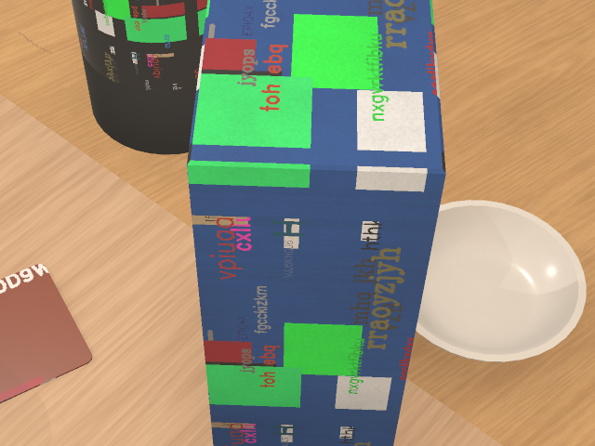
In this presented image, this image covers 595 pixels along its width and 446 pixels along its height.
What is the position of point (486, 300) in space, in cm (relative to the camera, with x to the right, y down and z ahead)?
(7.6, 3.1, 42.6)

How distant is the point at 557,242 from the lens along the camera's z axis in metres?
0.43

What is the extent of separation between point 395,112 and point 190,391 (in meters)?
0.18

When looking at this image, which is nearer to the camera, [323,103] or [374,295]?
[323,103]

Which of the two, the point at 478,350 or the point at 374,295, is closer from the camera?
the point at 374,295

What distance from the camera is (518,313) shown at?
422 mm

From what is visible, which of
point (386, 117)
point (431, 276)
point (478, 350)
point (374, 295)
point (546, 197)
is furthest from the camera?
point (546, 197)

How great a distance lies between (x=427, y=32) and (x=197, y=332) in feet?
0.62

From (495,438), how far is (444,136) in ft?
0.51

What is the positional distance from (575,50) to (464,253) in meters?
0.15

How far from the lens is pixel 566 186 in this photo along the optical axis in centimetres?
47.0

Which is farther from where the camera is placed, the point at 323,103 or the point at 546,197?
the point at 546,197

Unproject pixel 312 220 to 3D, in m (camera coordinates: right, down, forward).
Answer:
(0.004, -0.001, 0.257)

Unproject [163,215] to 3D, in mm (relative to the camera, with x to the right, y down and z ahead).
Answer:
(-58, -3, 455)

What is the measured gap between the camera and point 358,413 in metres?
0.33

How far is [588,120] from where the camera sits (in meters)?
0.50

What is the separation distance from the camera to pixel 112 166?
47.2 cm

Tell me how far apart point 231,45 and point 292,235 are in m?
0.05

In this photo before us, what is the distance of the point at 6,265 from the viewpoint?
17.20 inches

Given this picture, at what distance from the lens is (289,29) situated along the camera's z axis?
271 mm

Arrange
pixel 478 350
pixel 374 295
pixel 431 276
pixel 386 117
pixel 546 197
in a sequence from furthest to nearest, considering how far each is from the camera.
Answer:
pixel 546 197 → pixel 431 276 → pixel 478 350 → pixel 374 295 → pixel 386 117

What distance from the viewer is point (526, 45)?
528 millimetres

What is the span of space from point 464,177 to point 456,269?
0.180 ft
